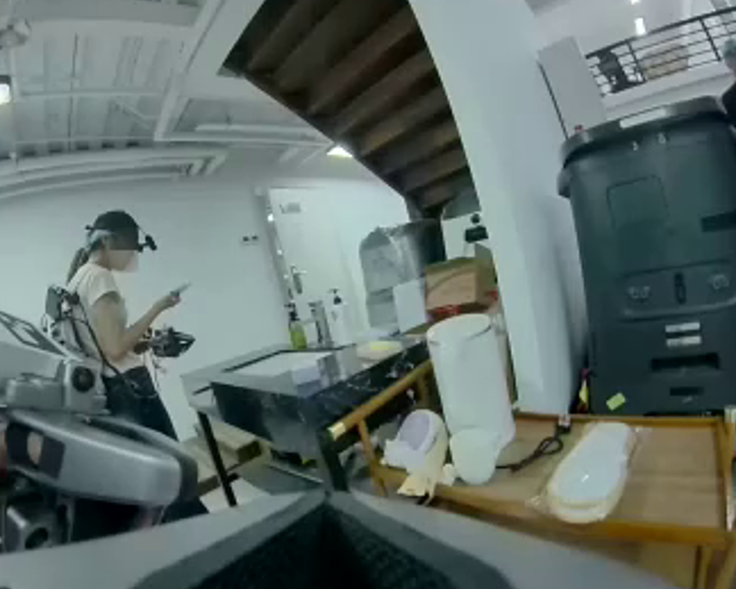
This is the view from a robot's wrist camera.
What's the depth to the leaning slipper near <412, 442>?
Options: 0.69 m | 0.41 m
0.69 m
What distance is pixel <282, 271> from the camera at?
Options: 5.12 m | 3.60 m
3.60 m
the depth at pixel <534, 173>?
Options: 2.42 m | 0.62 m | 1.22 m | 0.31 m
1.22 m
